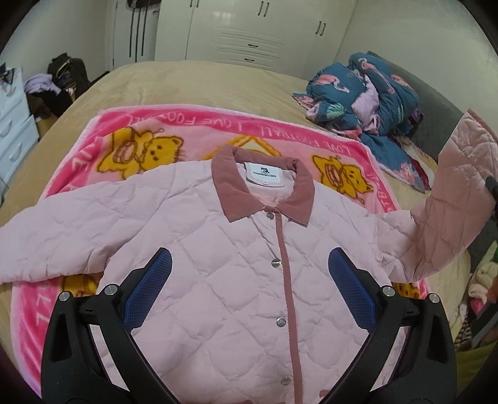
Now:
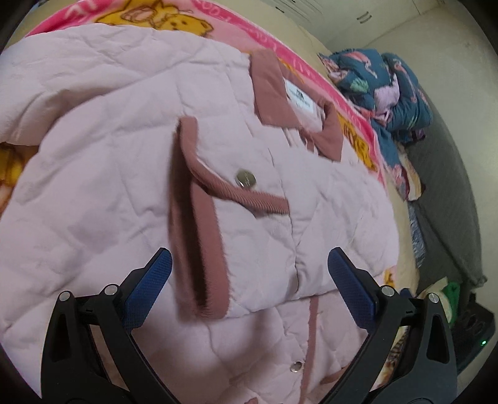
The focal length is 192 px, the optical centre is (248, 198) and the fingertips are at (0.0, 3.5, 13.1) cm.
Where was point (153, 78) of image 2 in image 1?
[150, 221]
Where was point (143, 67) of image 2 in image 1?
[142, 215]
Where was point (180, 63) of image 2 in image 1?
[163, 201]
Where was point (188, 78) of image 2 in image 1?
[171, 211]
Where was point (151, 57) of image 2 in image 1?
[144, 205]
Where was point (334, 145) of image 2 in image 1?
[304, 203]
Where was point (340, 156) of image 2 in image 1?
[309, 213]
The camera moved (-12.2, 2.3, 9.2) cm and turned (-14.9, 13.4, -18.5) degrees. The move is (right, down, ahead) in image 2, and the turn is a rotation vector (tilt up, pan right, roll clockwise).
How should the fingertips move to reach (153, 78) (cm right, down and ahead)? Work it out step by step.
Match in image 1: (150, 221)
Lens distortion: noticeable, but triangulation still works here
Without the rotation = (150, 221) rotated by (14.9, -13.4, 18.5) degrees = (87, 124)
Shift in x = 87 - 153 = -66 px
Pixels from centre = 87 - 248 = -161 px
Depth = (focal length * move right - pixels from centre * move ahead) / shift = (192 * (-12.2) - (-161) * 9.2) / (-66) = (-2342.4 - (-1481.2)) / (-66) = -861.2 / (-66) = 13.0 cm
Right of the camera ~ -8.4 cm
Down from the camera ~ -10.6 cm
Offset = (right, down, depth) - fingertips = (-8.4, -10.6, 13.0) - (0.0, 3.5, 13.1) = (-8.4, -14.1, -0.1) cm
If I closed now, would that point be between the fingertips? no
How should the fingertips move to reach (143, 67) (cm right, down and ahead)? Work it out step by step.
Match in image 1: (142, 215)
Lens distortion: too large to triangulate
Estimated depth ~ 13.4 cm
Right of the camera ~ -10.2 cm
Down from the camera ~ -12.7 cm
Offset = (right, down, depth) - fingertips = (-10.2, -12.7, 13.4) - (0.0, 3.5, 13.1) = (-10.2, -16.2, 0.3) cm
If I closed now, would that point be between the fingertips? no
